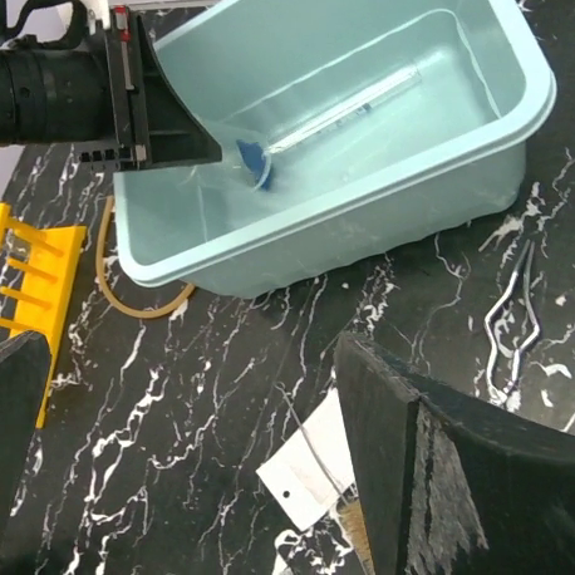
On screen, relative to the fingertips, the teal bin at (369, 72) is higher.
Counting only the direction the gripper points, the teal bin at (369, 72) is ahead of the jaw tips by 0.369 m.
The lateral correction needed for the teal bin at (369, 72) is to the right.
